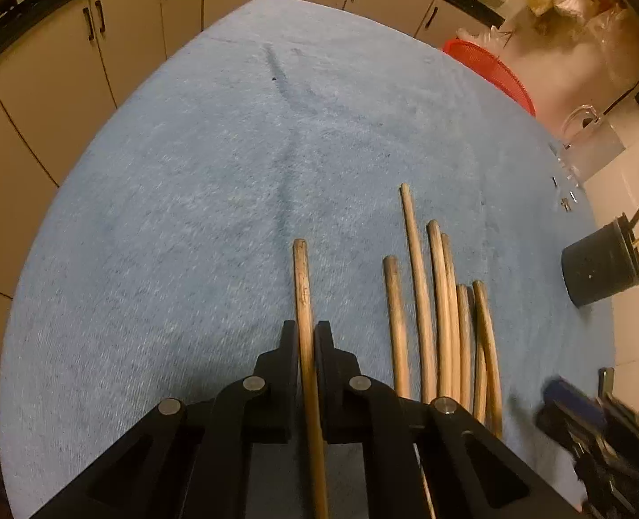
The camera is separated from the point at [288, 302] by 13.1 centimetres.
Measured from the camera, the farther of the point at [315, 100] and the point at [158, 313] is the point at [315, 100].
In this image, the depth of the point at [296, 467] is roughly 10.2 centimetres.
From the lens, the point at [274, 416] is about 6.7 centimetres away.
